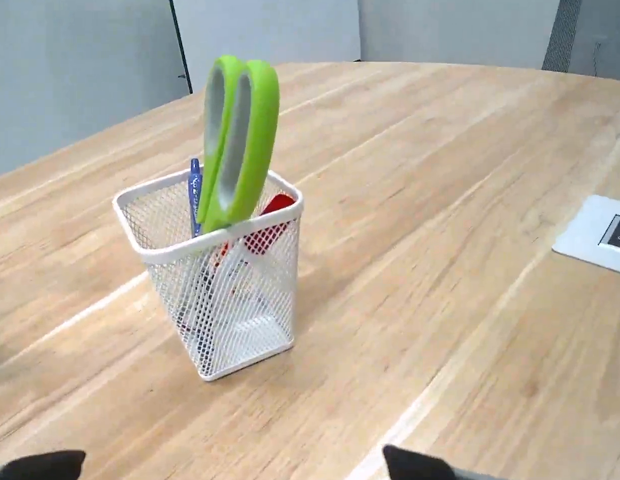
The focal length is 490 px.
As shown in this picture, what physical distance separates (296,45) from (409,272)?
8.072ft

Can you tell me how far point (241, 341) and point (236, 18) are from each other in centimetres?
228.1

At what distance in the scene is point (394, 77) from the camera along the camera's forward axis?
0.932 metres

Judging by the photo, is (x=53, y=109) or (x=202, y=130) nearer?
(x=202, y=130)

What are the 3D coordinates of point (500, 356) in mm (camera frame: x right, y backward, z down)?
(122, -311, 70)

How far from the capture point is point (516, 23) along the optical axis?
253.4 cm

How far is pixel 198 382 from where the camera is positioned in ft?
1.007

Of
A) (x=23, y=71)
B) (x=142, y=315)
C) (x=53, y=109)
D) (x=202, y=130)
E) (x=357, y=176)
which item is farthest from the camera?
(x=53, y=109)

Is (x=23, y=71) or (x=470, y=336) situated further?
(x=23, y=71)

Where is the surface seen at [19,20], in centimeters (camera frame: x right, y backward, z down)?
(-108.3, -175.5, -87.5)

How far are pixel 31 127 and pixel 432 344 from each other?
2050 mm

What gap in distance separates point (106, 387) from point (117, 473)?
75 mm

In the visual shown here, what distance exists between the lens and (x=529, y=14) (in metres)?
2.469

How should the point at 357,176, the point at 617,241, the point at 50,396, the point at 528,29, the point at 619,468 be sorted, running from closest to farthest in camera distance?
1. the point at 619,468
2. the point at 50,396
3. the point at 617,241
4. the point at 357,176
5. the point at 528,29

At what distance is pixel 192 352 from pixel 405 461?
0.208 metres

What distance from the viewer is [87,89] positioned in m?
2.043

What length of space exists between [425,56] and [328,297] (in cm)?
282.1

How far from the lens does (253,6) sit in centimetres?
233.9

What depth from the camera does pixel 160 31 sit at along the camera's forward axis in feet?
7.378

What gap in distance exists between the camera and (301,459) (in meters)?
0.252

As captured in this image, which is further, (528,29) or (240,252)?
(528,29)

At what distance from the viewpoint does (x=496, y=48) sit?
2.653 meters

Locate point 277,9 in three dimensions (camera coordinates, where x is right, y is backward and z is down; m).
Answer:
(-0.142, -2.464, -1.124)
